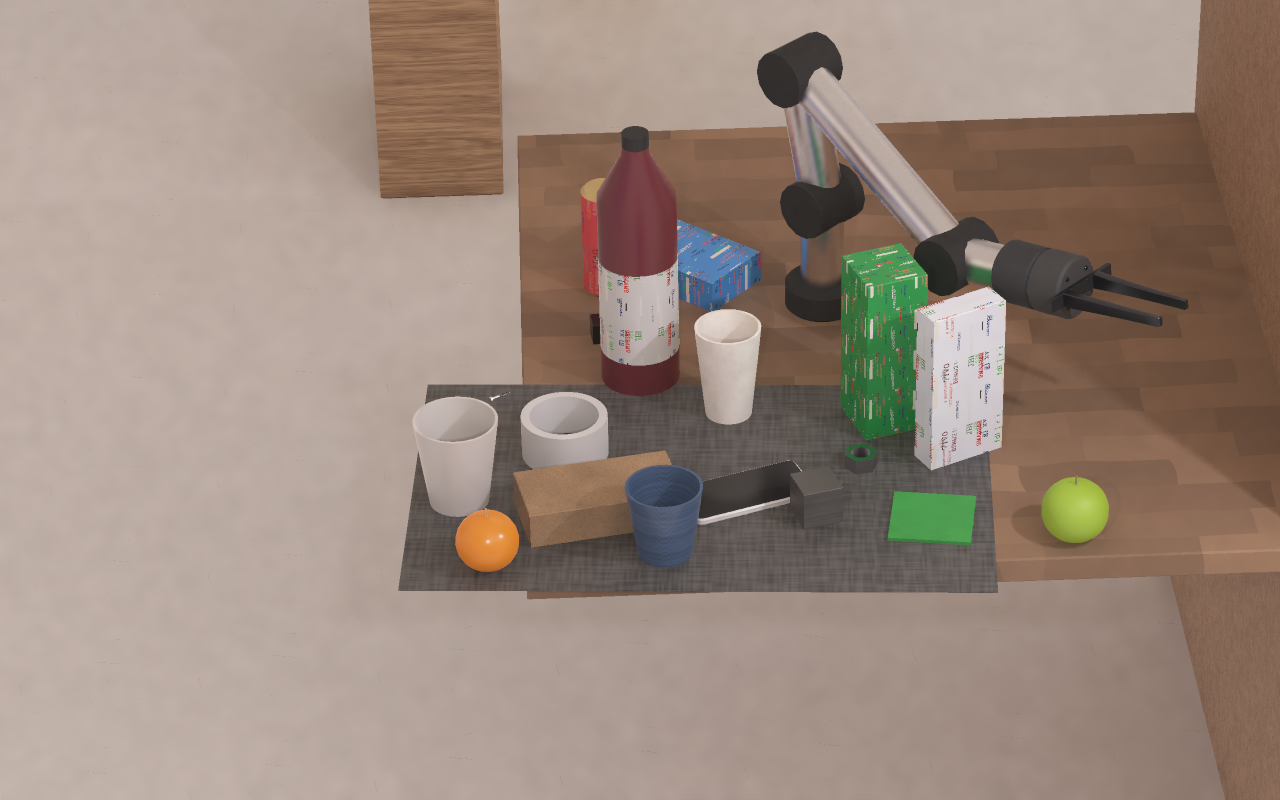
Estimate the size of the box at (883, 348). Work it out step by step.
Physical span ≈ 21.1 cm
Edge pixels: (883, 436), (884, 247)
Span in the image = √((884 - 883)² + (436 - 247)²) = 189 px
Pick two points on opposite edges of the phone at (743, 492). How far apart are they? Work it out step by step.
Physical span ≈ 10.2 cm
Edge pixels: (701, 503), (789, 481)
Span in the image = √((789 - 701)² + (503 - 481)²) = 91 px
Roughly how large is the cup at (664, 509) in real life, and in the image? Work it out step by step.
Physical span ≈ 10.9 cm
Edge pixels: (664, 465), (664, 567)
Span in the image = 567 - 465 = 102 px
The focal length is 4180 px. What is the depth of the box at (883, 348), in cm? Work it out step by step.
Depth = focal length × physical span / span in the image = 4180 × 21.1 / 189 = 466.7 cm
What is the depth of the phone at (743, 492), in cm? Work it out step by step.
Depth = focal length × physical span / span in the image = 4180 × 10.2 / 91 = 468.5 cm
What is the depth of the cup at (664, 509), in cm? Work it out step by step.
Depth = focal length × physical span / span in the image = 4180 × 10.9 / 102 = 446.7 cm
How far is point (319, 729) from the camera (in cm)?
530.3
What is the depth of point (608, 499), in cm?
441.4
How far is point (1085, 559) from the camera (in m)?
4.381
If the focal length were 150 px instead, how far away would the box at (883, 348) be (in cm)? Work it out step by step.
Depth = focal length × physical span / span in the image = 150 × 21.1 / 189 = 16.7 cm
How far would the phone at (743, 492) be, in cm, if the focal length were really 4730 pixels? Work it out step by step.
Depth = focal length × physical span / span in the image = 4730 × 10.2 / 91 = 530.2 cm
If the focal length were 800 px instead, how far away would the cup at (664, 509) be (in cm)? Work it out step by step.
Depth = focal length × physical span / span in the image = 800 × 10.9 / 102 = 85.5 cm
